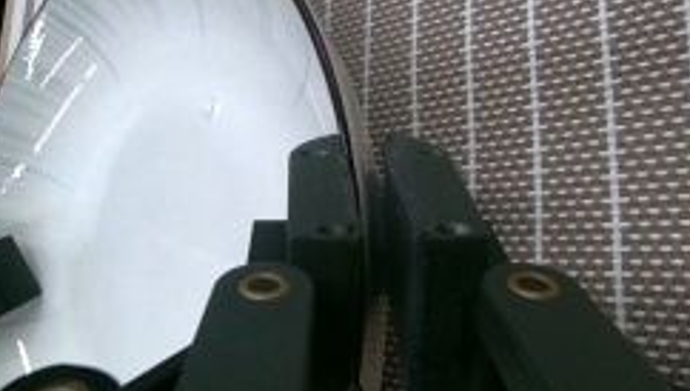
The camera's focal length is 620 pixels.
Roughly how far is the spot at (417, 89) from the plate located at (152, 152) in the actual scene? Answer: 91 mm
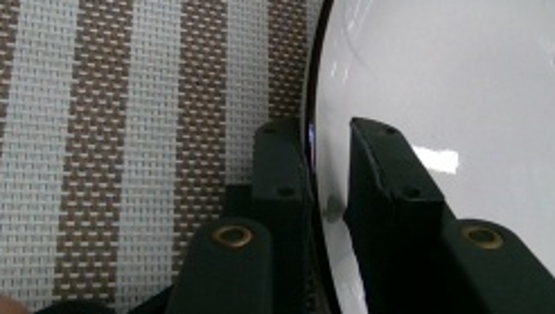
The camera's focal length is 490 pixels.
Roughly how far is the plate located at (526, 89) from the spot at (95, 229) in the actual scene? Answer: 135 mm
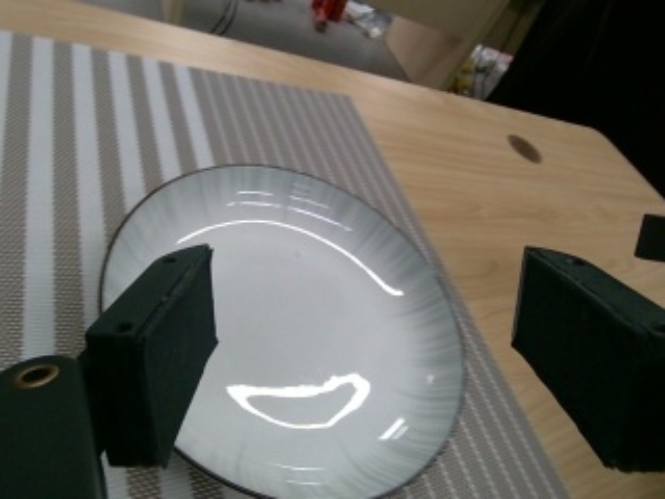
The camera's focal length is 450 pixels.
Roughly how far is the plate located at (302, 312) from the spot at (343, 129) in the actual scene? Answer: 195 mm
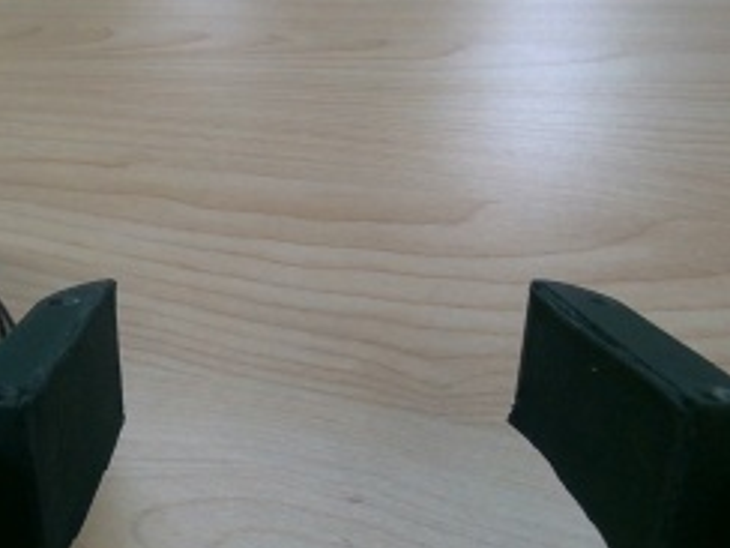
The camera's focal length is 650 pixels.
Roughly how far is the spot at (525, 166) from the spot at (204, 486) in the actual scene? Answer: 154 mm
